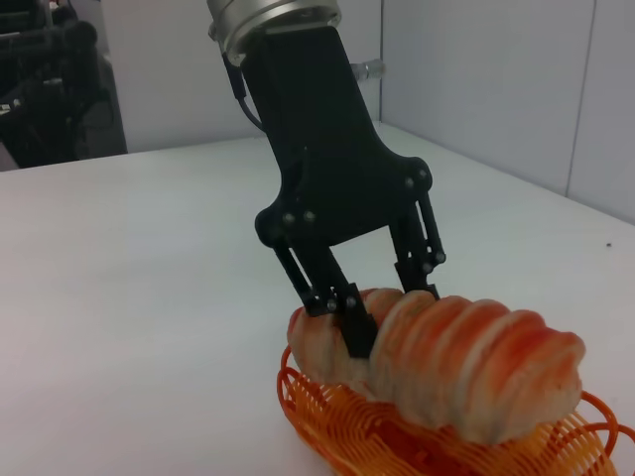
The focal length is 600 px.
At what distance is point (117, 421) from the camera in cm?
34.7

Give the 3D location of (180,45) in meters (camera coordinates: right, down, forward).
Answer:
(-0.205, -0.277, 0.861)

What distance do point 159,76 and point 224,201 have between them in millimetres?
298

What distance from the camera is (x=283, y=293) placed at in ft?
1.57

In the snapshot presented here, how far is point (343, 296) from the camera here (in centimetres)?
24.7

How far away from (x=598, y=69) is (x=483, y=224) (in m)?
0.19

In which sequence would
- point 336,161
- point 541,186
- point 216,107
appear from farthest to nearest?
point 216,107
point 541,186
point 336,161

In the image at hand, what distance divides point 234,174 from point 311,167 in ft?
1.80

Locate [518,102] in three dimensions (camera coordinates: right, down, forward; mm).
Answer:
(226, -159, 702)

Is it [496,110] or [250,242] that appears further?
[496,110]

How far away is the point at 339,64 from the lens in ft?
0.80

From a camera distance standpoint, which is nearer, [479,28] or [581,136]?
[581,136]

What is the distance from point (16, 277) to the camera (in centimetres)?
52.1

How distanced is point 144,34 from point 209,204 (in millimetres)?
323

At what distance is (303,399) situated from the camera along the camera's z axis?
31.0cm

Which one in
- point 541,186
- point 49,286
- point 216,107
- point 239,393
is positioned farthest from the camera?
point 216,107

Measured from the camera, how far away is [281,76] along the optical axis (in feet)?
0.78

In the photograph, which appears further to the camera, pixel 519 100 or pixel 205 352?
pixel 519 100

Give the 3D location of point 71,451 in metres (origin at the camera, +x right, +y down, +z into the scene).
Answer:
(-0.136, 0.115, 0.327)

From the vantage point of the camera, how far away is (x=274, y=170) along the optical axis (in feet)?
2.56

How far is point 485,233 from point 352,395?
0.966 feet

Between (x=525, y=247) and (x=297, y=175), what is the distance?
0.36m

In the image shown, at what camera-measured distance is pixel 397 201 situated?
0.25 m
